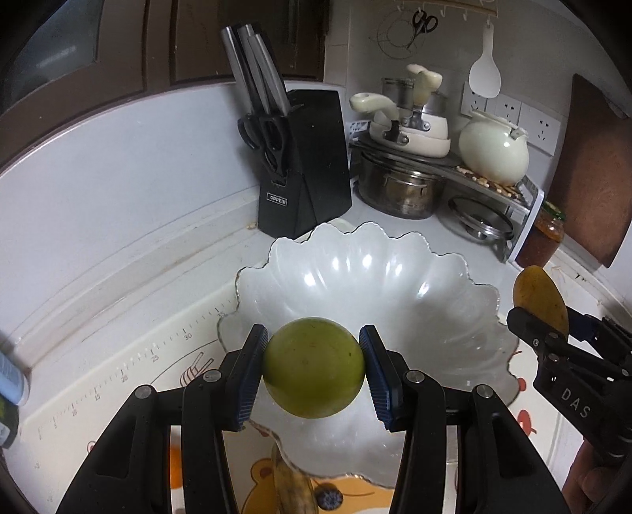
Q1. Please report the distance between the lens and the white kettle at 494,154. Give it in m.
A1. ~0.313 meters

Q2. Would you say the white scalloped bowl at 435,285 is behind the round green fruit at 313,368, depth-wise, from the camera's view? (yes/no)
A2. yes

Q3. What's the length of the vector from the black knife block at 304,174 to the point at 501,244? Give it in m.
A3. ~0.464 meters

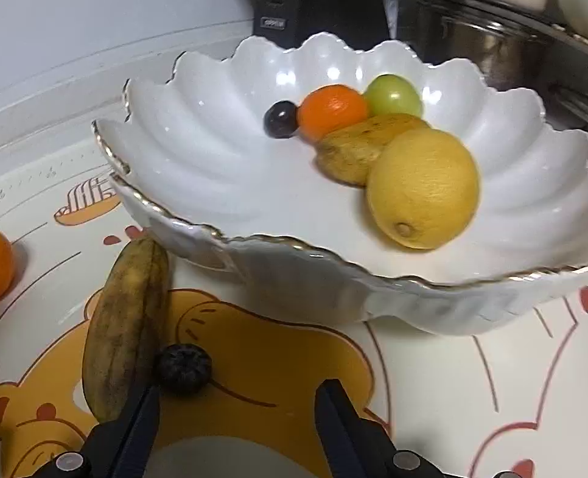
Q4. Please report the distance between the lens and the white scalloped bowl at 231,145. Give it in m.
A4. ~0.249 meters

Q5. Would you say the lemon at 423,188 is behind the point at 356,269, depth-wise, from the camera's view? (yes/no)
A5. yes

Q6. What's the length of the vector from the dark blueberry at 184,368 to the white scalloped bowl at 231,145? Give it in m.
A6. ~0.166 meters

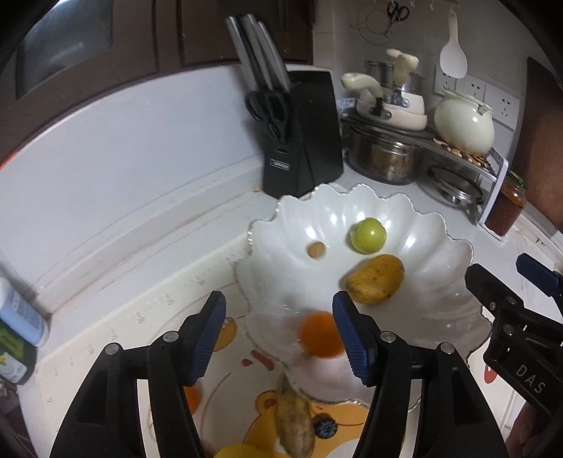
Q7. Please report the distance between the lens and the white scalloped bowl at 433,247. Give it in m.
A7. ~0.246 meters

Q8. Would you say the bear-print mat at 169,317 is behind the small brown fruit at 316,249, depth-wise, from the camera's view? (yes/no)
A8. no

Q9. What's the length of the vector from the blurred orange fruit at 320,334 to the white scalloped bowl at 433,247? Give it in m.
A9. ~0.208 meters

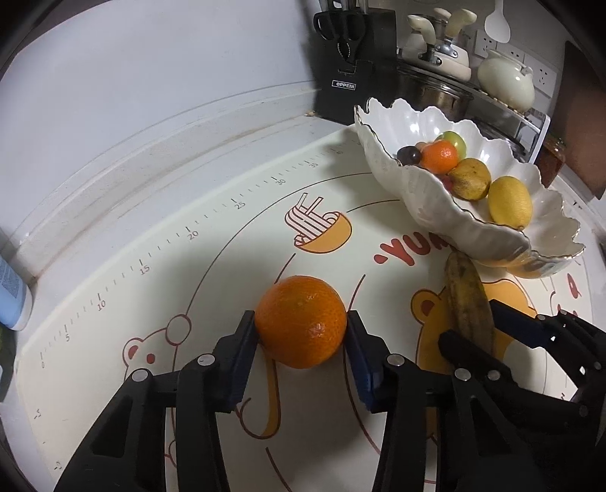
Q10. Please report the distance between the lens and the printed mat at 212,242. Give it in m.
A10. ~0.170 meters

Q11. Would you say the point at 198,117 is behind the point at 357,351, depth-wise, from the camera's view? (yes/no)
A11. yes

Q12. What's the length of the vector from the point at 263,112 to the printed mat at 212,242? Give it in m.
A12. ~0.241 meters

